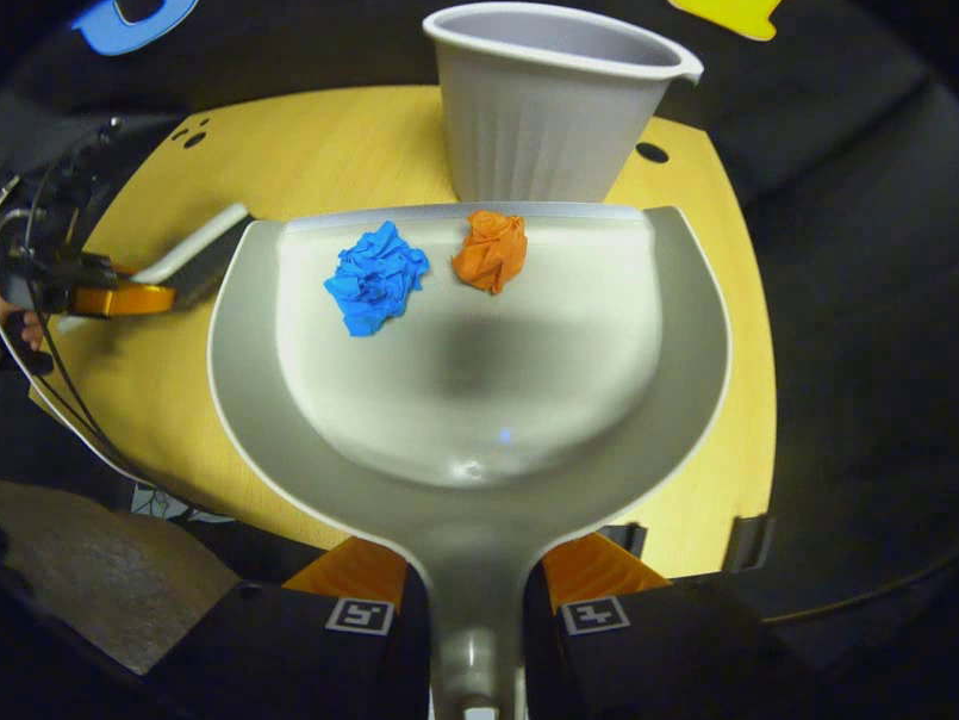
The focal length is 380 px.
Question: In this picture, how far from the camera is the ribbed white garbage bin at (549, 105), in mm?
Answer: It's about 195 millimetres away.

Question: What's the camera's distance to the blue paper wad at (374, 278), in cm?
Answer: Looks like 16.8 centimetres.

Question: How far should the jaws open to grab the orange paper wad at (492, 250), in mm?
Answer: Around 30 millimetres, I'd say.

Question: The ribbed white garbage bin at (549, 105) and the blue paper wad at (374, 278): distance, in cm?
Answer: About 16.7 centimetres.

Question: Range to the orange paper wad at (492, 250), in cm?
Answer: It's about 16.4 centimetres away.

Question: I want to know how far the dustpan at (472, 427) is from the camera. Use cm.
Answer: It's about 15.5 centimetres away.

